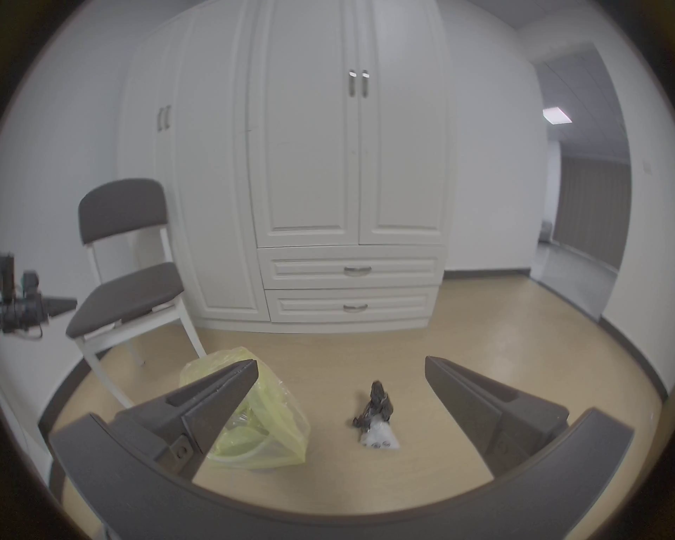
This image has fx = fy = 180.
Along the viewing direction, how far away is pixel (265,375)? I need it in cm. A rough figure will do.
34
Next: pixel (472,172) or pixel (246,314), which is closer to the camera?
pixel (246,314)
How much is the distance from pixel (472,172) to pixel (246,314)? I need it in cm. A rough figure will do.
173
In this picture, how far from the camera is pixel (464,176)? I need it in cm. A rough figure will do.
108
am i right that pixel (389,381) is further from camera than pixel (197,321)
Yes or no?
no
